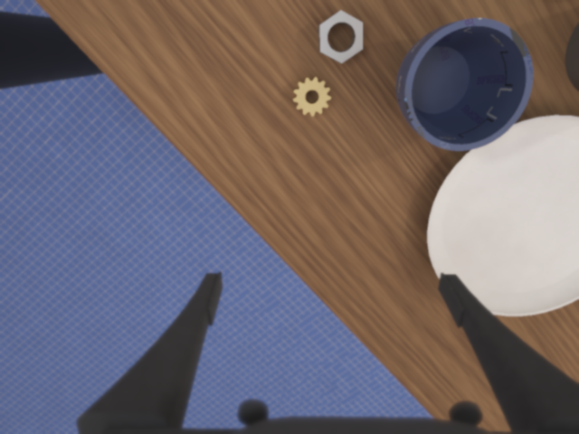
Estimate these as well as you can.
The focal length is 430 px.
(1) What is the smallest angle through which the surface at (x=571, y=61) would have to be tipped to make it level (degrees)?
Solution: Roughly 87°.
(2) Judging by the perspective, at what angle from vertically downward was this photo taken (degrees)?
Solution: Roughly 21°.
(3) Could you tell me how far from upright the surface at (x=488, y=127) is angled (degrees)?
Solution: Roughly 3°.
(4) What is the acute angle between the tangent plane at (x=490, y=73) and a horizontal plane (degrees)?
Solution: Roughly 75°.
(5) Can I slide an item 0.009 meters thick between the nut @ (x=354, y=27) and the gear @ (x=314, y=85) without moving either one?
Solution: Yes.
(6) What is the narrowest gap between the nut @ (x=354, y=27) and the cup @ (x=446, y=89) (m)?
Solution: Roughly 0.025 meters.
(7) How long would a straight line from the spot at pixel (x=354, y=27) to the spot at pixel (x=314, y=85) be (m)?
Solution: Roughly 0.041 meters.
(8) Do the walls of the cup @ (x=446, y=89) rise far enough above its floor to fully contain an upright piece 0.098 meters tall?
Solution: No.
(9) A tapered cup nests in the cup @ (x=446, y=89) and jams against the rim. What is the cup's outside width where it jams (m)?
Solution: Roughly 0.061 meters.
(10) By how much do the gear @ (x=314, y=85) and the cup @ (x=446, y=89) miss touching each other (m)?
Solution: Roughly 0.040 meters.
